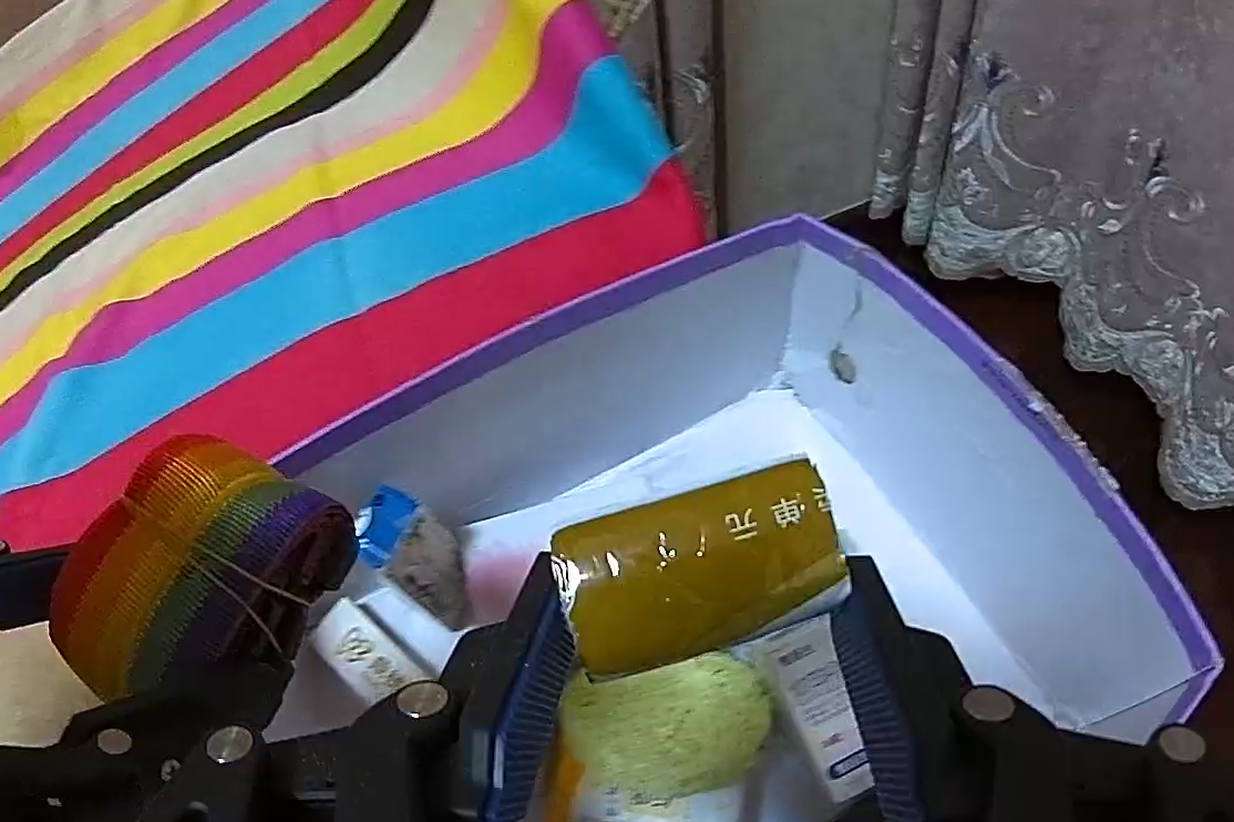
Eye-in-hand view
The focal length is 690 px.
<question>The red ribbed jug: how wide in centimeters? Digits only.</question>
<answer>not in this picture</answer>
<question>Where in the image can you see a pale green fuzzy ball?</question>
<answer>[667, 717]</answer>
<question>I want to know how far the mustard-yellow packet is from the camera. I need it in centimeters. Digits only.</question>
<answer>10.2</answer>
